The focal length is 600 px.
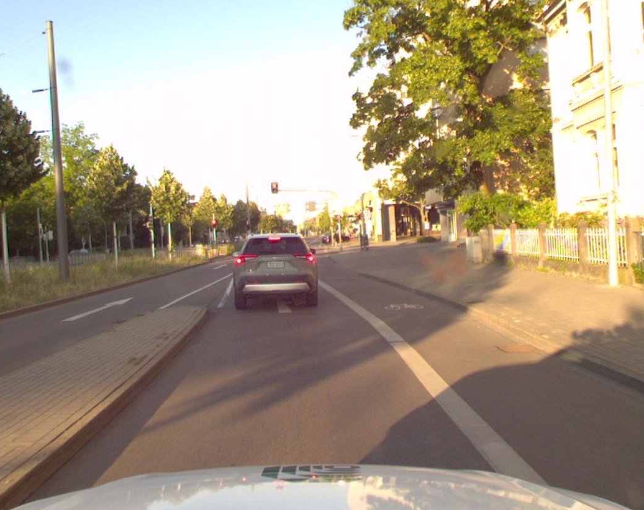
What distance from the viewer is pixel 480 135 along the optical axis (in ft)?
87.2

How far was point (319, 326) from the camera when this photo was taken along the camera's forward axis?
34.5 ft

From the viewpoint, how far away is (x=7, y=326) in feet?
39.3

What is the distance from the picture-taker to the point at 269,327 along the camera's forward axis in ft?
34.5

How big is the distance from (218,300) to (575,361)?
9873 millimetres

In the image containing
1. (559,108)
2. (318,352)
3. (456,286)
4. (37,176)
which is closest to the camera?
(318,352)

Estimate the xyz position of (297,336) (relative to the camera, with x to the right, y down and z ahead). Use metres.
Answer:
(-0.40, 1.26, 9.46)

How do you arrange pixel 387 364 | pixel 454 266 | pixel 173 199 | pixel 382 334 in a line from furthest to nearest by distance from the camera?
pixel 173 199 > pixel 454 266 > pixel 382 334 > pixel 387 364

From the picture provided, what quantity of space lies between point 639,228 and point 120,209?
72.3ft

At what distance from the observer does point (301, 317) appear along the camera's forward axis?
11545 mm

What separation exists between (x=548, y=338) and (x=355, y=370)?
2.80 m

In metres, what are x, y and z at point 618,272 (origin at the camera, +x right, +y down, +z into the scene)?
(6.01, 0.33, 12.46)

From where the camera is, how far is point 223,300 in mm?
15323

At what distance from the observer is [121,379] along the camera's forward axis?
6.23 meters

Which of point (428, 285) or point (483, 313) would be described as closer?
point (483, 313)

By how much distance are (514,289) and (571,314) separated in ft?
12.6

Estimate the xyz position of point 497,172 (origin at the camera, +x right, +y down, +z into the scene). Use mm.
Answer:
(9242, -4331, 32133)

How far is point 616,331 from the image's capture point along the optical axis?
7.97m

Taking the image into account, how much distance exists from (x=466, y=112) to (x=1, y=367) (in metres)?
26.2

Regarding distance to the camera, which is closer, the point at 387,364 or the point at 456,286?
the point at 387,364

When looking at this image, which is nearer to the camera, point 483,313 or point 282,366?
point 282,366

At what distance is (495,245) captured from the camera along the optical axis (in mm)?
22010

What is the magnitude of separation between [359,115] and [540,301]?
1814 cm
